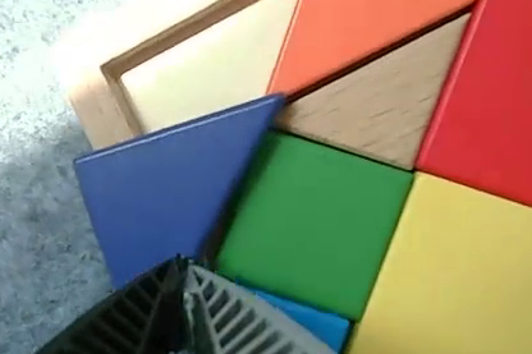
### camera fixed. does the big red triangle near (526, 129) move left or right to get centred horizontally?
left

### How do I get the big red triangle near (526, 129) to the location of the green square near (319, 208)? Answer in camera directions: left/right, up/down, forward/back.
left by 0.042 m, down by 0.017 m and forward by 0.007 m

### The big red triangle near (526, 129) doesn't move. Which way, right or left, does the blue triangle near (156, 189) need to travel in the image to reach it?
right

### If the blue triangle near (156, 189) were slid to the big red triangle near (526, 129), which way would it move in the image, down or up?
up

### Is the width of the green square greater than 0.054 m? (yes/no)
no

